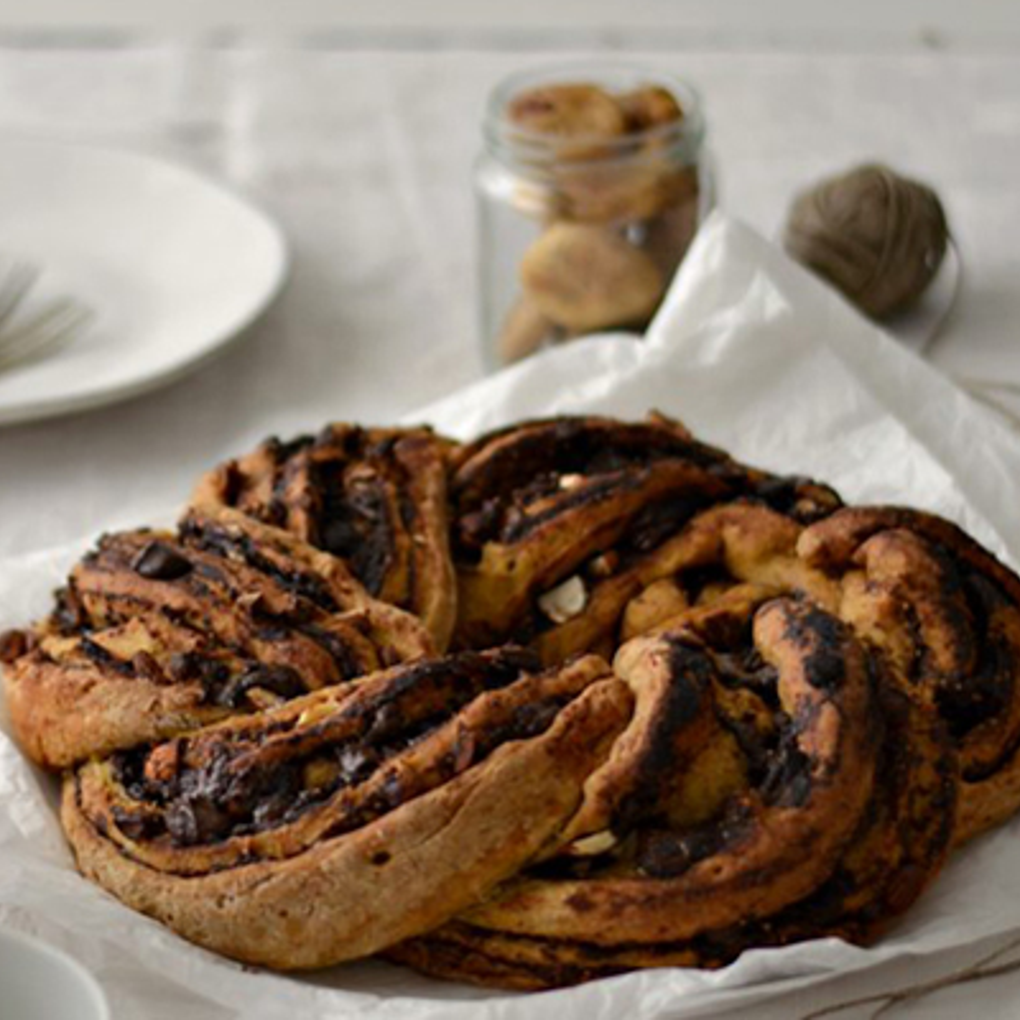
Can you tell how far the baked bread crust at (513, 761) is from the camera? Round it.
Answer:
approximately 0.92 m
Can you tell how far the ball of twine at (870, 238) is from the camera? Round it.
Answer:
approximately 1.31 m
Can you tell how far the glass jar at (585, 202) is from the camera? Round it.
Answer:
approximately 1.26 m
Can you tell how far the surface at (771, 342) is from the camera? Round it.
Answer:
approximately 1.20 m
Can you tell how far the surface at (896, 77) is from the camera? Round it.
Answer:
approximately 1.56 m
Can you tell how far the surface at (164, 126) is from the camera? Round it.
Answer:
approximately 1.53 m
